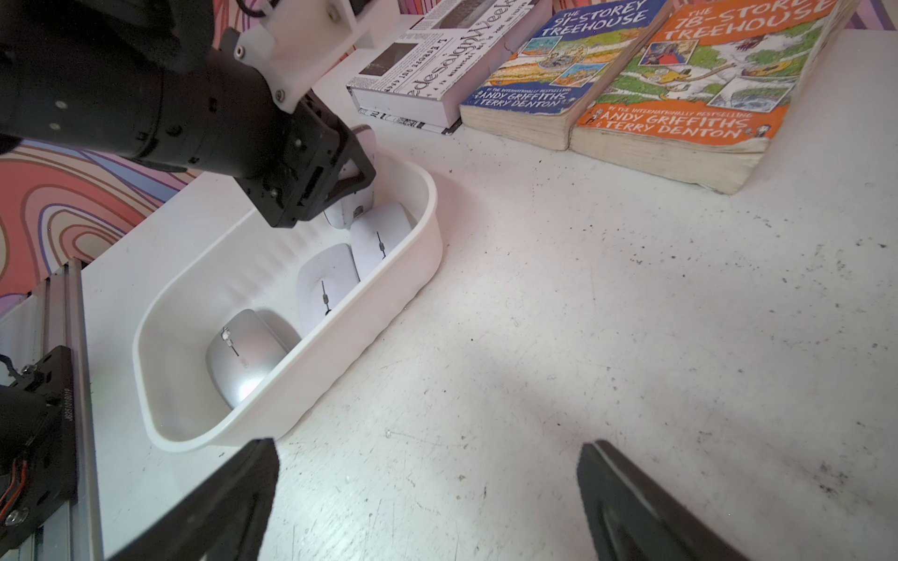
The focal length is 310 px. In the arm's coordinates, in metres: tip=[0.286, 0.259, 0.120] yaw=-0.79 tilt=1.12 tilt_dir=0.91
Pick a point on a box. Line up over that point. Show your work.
Box: at (388, 300)
Going straight down, the gripper lands at: (484, 492)
Error right in the picture ~ -0.059 m
Error up in the picture ~ 0.113 m
Picture right, in the arm's axes = (cos(yaw), sin(yaw)) = (cos(-0.79), sin(-0.79)) = (0.704, -0.710)
Picture up, in the arm's axes = (-sin(yaw), cos(yaw)) = (0.710, 0.704)
Move = error right * picture right + error up * picture up = -0.059 * (0.704, -0.710) + 0.113 * (0.710, 0.704) = (0.039, 0.121) m
Target = tip + move = (0.286, 0.259) + (0.039, 0.121) = (0.325, 0.380) m
Distance to move = sqrt(0.039**2 + 0.121**2) = 0.127 m
Lined up already (within 0.02 m)? 0.127 >= 0.02, so no
